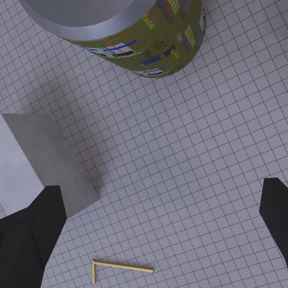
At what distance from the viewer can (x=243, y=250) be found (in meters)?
0.20

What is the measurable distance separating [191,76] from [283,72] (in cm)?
6.3

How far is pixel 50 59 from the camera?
23.7 cm

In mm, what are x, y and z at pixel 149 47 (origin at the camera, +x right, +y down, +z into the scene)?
(3, -47, 132)

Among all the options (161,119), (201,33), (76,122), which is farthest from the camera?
(76,122)

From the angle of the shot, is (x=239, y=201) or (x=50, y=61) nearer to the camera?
(x=239, y=201)

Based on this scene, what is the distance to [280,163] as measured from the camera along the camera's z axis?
18.9cm

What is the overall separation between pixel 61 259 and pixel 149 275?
83mm

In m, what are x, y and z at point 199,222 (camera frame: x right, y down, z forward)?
(0.044, 0.061, 0.210)

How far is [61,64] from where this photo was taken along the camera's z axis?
0.769 ft

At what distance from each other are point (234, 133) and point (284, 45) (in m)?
0.07

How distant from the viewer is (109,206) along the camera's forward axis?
0.762 feet

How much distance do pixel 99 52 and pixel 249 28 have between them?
116mm

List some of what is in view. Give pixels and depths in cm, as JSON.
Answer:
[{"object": "hex key", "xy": [117, 265], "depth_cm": 23.1}, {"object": "block", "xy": [30, 162], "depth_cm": 18.8}]

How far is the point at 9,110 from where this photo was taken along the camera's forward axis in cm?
25.4

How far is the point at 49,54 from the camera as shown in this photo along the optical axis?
9.33 inches

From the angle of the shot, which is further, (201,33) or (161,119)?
(161,119)

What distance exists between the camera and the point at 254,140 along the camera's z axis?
193 millimetres
